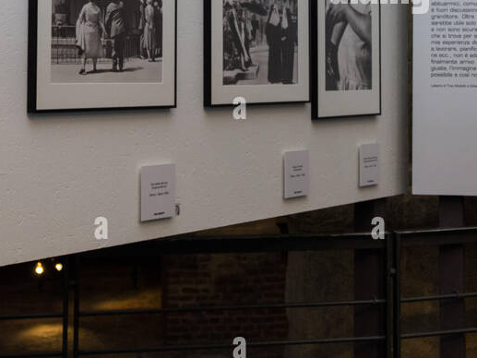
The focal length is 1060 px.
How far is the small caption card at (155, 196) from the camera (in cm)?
419.9
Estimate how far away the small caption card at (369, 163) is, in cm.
537.5
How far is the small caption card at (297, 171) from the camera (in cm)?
492.6
